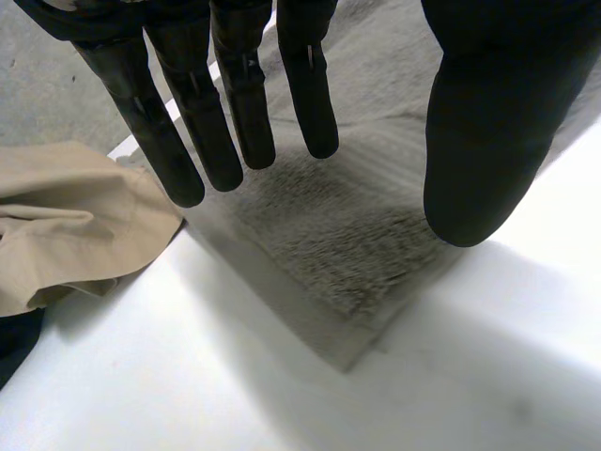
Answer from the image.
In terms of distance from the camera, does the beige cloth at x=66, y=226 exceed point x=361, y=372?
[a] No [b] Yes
[b]
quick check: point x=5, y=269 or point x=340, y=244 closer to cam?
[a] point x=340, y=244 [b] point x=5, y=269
[a]
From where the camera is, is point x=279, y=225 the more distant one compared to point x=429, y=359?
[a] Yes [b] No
[a]
